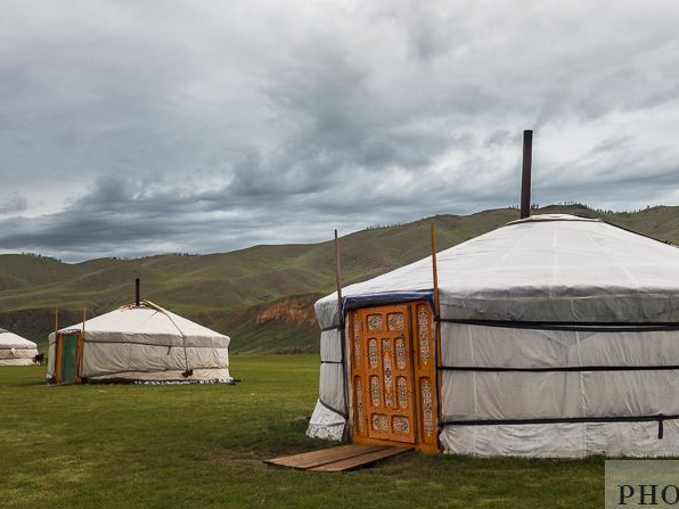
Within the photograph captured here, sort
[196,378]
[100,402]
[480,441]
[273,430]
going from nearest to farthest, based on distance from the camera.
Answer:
[480,441], [273,430], [100,402], [196,378]

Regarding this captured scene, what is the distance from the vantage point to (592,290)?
6241 mm

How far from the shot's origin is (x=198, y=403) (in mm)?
12152

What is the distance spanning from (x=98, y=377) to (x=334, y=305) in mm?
11074

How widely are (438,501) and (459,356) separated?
5.69 ft

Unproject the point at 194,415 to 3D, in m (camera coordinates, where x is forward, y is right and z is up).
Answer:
(10.49, -1.92, -2.13)

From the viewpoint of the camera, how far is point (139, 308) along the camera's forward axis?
19.1 meters

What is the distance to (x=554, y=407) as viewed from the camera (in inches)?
251

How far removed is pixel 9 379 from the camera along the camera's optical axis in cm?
1950

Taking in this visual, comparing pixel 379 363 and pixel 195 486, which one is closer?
pixel 195 486

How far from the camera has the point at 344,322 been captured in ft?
25.7

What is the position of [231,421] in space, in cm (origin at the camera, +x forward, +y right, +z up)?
(958, -130, -203)

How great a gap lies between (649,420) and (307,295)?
146ft

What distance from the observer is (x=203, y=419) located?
32.5 feet

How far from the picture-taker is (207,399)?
511 inches

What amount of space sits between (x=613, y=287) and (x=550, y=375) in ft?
2.88

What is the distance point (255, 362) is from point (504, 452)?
24.0 m

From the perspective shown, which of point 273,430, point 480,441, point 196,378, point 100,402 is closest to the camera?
point 480,441

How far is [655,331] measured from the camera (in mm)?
6347

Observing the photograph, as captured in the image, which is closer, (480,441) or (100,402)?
(480,441)

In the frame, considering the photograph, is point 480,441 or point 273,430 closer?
point 480,441

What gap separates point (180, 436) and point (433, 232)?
399 cm

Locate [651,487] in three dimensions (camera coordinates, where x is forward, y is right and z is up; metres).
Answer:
(5.23, 2.09, -1.56)
